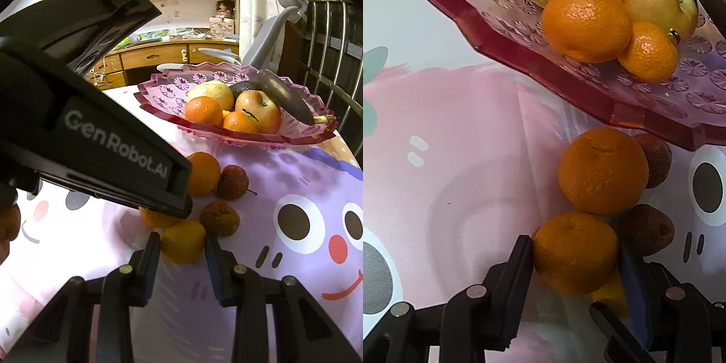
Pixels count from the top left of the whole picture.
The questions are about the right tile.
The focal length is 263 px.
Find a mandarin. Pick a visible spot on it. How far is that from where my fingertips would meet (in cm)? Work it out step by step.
Where the fingertips would meet: at (571, 245), depth ≈ 13.1 cm
Mandarin: at (575, 252), depth ≈ 10.6 cm
Ahead = object depth - fingertip depth = 10.6 - 13.1 = -2.5 cm
Right of the fingertips ≈ 0.2 cm
Down from the fingertips ≈ -0.3 cm
Total distance = √(ahead² + right² + down²) = √((-2.5)² + 0.2² + (-0.3)²) = 2.5 cm
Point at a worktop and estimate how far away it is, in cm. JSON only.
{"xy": [411, 127], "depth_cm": 12.1}
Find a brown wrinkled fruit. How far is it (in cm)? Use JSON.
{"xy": [656, 161], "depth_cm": 14.2}
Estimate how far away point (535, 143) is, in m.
0.14
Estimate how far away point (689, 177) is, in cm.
18.5
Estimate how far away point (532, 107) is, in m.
0.15
